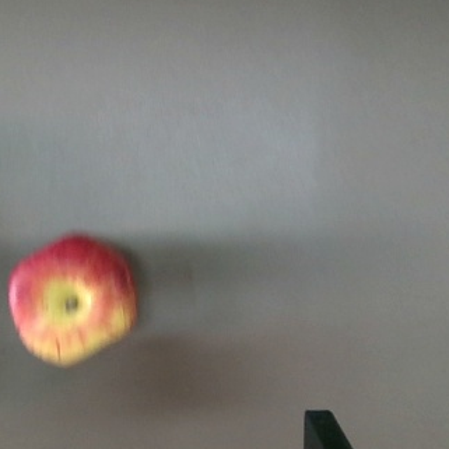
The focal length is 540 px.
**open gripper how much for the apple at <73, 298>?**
about 6.7 cm

